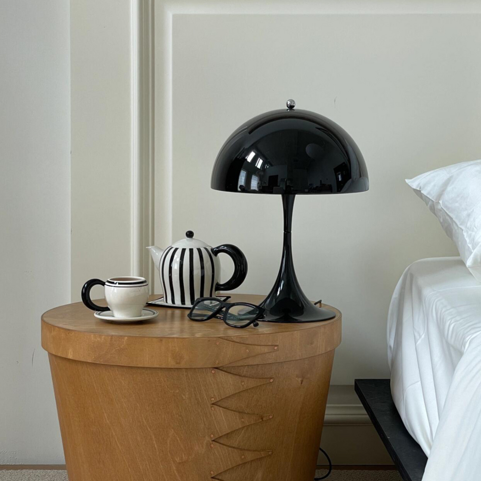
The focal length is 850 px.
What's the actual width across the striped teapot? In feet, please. 0.6 feet
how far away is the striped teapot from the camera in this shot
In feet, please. 5.4 feet
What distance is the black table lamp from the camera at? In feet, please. 4.9 feet
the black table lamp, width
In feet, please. 0.9 feet
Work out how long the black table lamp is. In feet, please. 1.3 feet
